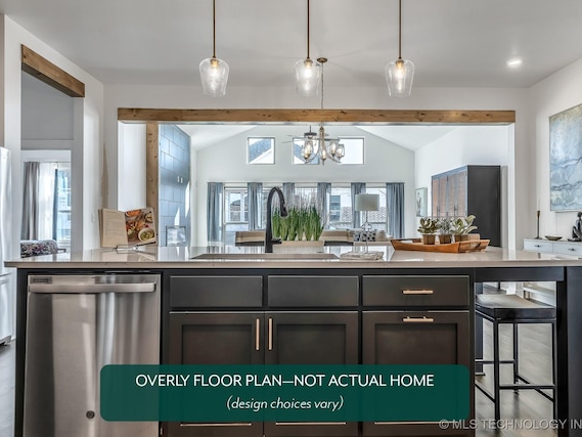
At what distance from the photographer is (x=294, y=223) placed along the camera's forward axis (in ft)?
10.2

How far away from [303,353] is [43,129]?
5.46 m

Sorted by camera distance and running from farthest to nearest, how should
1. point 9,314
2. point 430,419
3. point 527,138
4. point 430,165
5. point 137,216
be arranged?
point 430,165
point 527,138
point 9,314
point 137,216
point 430,419

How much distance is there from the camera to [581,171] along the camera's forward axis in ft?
14.5

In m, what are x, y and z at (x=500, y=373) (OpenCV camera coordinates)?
(1.41, 1.04, 2.75)

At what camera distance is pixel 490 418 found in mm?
2157

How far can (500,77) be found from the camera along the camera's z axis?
201 inches

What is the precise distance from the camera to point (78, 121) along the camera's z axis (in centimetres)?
496

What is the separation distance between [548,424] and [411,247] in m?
1.13

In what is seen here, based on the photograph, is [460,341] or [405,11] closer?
[460,341]

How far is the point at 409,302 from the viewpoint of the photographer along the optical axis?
182 centimetres

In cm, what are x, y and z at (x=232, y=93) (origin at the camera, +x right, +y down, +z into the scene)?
(-78, -168, 554)

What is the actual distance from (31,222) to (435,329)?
23.5 ft

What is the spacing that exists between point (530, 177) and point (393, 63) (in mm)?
3943

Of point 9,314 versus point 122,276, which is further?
point 9,314

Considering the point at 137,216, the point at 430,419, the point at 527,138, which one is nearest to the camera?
the point at 430,419

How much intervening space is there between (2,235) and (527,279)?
370 centimetres

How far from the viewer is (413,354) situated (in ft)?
5.95

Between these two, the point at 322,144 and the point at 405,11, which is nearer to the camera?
the point at 405,11

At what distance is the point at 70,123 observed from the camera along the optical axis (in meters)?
5.69

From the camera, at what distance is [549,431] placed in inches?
79.4

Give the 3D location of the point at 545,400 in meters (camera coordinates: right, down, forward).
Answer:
(1.48, 1.06, 2.36)

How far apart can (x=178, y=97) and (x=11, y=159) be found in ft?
7.90
